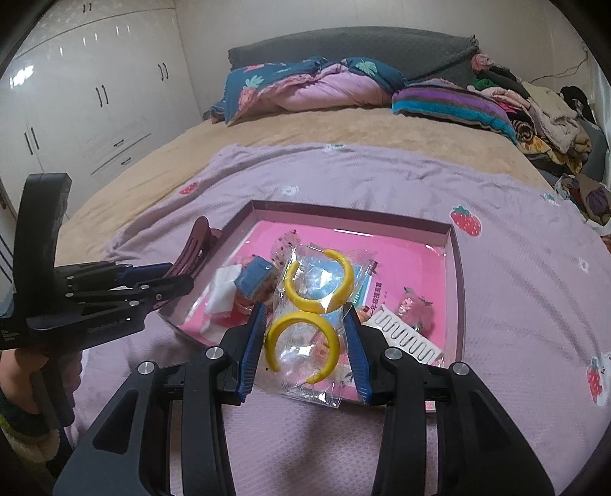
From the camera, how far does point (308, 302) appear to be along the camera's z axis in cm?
11.5

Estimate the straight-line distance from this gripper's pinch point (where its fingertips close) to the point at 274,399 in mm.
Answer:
112

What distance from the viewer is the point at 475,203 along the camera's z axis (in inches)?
13.05

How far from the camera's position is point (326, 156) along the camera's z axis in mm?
512

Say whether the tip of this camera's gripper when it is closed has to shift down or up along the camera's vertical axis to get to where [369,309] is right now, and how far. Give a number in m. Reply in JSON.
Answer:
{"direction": "down", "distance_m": 0.024}

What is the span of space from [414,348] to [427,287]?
10.4 cm

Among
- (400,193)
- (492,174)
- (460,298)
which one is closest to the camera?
(460,298)

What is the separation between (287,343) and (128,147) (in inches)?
97.78

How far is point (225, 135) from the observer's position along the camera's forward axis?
0.99m

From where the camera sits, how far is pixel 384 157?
482 mm

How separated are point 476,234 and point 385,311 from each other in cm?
22.1

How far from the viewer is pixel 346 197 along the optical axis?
383mm

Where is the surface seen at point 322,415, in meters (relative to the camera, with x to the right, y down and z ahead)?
(0.017, 0.140, 0.163)

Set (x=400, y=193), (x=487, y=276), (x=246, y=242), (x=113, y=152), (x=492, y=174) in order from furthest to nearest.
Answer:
(x=113, y=152), (x=492, y=174), (x=400, y=193), (x=246, y=242), (x=487, y=276)

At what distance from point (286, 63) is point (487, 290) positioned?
1542mm

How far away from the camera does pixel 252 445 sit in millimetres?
147

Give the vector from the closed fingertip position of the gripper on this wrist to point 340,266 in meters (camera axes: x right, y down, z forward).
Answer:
(0.020, -0.028, 0.004)

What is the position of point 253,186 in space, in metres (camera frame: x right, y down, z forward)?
(-0.100, -0.131, 0.454)

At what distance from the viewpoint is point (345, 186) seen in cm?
41.0

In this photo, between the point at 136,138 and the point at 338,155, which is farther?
the point at 136,138

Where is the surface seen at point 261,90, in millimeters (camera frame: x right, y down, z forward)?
(-208, -804, 966)

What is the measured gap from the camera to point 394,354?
7.1cm

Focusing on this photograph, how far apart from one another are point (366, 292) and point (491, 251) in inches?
7.83

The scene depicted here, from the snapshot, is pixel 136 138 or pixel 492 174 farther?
pixel 136 138

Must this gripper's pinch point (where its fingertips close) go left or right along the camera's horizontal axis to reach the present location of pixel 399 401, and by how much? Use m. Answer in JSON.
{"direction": "right", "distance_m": 0.025}

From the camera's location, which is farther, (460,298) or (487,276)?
(487,276)

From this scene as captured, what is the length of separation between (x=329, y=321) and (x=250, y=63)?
2335 millimetres
